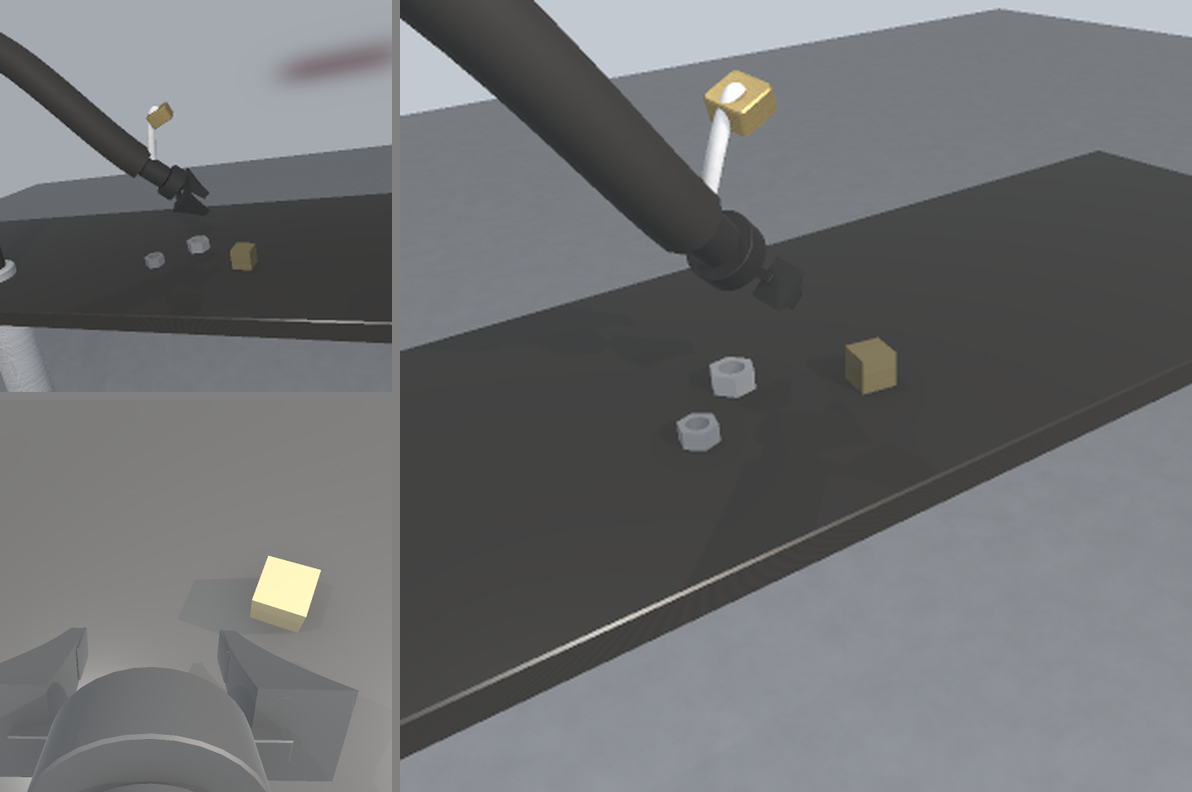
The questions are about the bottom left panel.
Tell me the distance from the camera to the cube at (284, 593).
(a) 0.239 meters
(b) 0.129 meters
(a) 0.239 meters
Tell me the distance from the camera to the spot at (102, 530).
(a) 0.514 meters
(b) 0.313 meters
(b) 0.313 meters
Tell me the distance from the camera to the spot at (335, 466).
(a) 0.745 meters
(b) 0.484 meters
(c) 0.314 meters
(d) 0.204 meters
(c) 0.314 meters
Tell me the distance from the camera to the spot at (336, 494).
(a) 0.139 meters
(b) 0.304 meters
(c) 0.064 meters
(b) 0.304 meters
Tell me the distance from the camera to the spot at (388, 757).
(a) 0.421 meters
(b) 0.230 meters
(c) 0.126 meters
(b) 0.230 meters
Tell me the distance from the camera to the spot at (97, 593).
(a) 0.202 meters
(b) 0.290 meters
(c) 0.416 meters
(b) 0.290 meters
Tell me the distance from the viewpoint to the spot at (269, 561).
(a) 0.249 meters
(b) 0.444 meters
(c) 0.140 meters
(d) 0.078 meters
(a) 0.249 meters
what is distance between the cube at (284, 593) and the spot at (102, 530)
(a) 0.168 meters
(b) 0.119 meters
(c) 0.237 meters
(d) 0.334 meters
(a) 0.168 meters
